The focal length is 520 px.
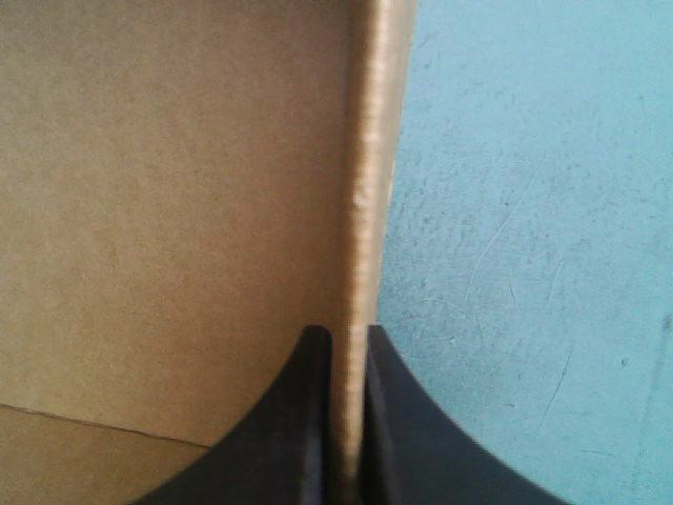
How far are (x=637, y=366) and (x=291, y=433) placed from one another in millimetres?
307

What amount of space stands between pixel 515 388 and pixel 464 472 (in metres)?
0.268

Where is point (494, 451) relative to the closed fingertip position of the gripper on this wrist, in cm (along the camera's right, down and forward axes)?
(9.1, 9.7, 18.1)

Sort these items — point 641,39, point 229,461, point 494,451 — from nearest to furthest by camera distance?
point 229,461
point 494,451
point 641,39

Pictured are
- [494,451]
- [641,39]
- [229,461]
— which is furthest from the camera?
[641,39]

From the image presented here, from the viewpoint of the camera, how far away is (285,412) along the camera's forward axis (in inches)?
3.24

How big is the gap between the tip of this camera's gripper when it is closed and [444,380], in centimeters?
20.5

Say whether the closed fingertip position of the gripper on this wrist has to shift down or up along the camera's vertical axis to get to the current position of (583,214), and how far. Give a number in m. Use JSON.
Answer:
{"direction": "up", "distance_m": 0.041}

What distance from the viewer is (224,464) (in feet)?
0.223

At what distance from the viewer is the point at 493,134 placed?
335 mm

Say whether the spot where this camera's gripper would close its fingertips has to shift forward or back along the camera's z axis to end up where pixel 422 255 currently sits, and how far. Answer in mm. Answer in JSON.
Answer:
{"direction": "forward", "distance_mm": 199}

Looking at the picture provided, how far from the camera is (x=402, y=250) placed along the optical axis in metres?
0.321

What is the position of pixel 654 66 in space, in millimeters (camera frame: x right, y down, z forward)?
(211, -107, 346)

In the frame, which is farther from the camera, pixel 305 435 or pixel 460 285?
pixel 460 285

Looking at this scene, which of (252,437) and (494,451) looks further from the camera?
(494,451)

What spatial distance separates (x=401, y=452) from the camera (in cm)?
7.2

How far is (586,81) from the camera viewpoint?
0.343 meters

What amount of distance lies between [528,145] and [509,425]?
6.78 inches

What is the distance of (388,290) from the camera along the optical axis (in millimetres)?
316

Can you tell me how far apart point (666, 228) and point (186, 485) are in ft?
1.146

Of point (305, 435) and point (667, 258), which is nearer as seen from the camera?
point (305, 435)

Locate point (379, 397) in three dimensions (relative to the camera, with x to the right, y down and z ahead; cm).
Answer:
(0.7, 2.8, 8.7)

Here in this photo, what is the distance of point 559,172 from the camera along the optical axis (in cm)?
33.3

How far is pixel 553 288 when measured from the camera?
320 millimetres

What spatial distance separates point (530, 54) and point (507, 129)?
5.5cm

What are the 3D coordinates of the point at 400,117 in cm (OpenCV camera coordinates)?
(4.1, -7.1, 33.0)

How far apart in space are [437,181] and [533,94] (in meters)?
0.087
